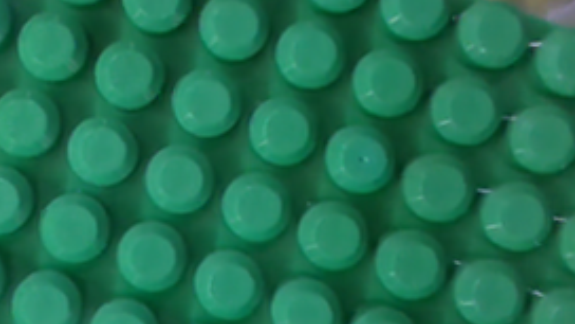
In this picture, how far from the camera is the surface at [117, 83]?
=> Roughly 14.3 in from the viewpoint.
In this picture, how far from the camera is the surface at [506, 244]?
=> Roughly 15.3 in from the viewpoint.
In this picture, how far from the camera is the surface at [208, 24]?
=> Roughly 14.5 in from the viewpoint.
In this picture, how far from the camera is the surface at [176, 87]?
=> Roughly 14.6 in from the viewpoint.
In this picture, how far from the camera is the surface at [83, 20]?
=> Roughly 14.4 in from the viewpoint.
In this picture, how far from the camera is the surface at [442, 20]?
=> Roughly 15.1 in from the viewpoint.
